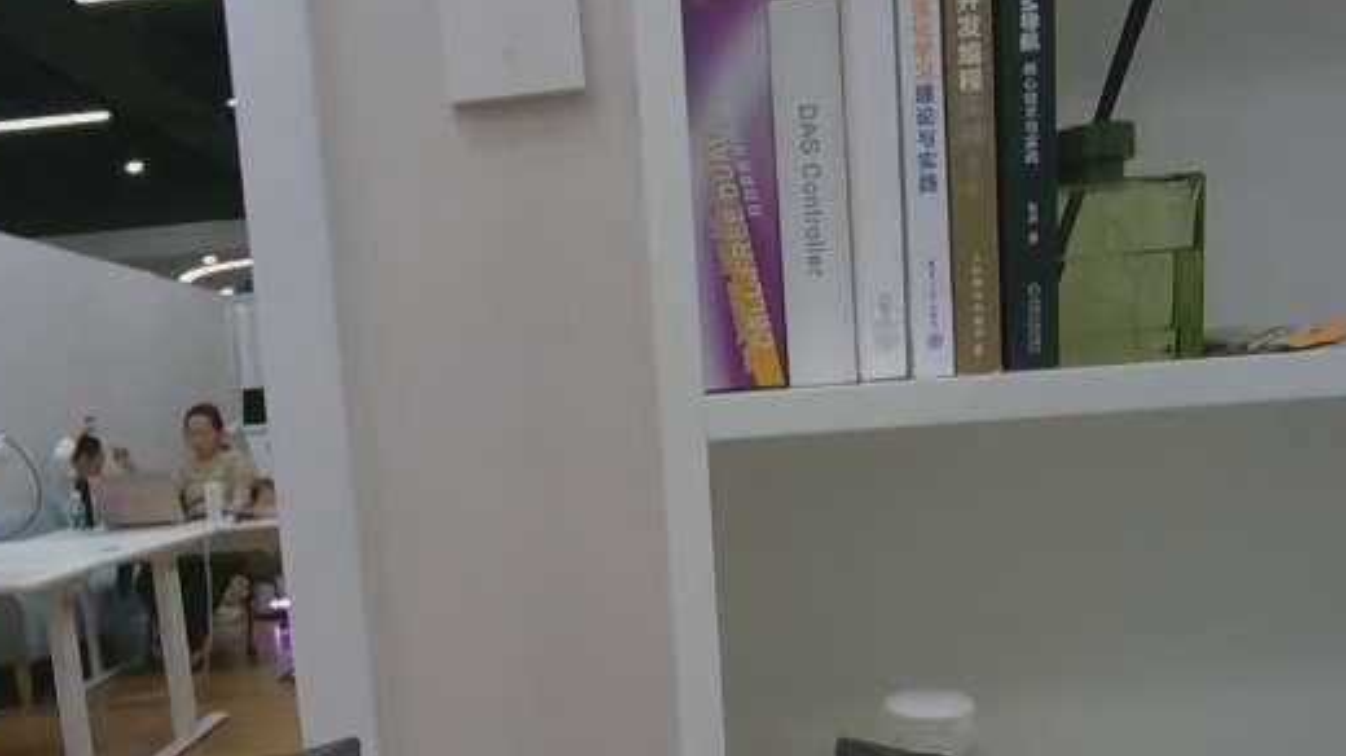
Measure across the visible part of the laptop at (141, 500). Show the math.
Real size ~ 31.4 cm
Edges: (99, 500), (179, 500)
Size in pixels = 179 - 99 = 80 px
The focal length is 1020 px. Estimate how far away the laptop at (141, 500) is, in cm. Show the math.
Depth = focal length * real size / size in pixels = 1020 * 31.4 / 80 = 400.4 cm
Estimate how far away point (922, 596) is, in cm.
65.0
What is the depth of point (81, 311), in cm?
524.7
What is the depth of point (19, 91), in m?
5.732
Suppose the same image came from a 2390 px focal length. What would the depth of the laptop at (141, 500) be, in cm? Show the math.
Depth = focal length * real size / size in pixels = 2390 * 31.4 / 80 = 938.1 cm
